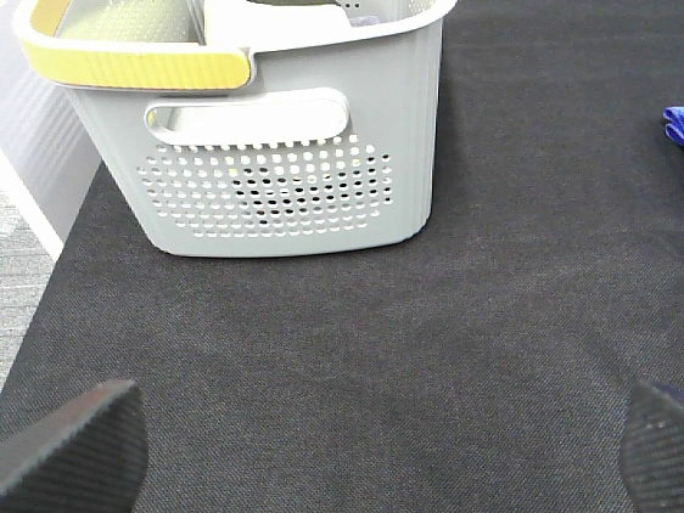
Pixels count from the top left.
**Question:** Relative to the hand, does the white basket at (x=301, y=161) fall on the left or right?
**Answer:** The side of the gripper that the white basket at (x=301, y=161) is on is the left.

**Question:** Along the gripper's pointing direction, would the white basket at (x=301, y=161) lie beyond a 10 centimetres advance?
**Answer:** Yes.

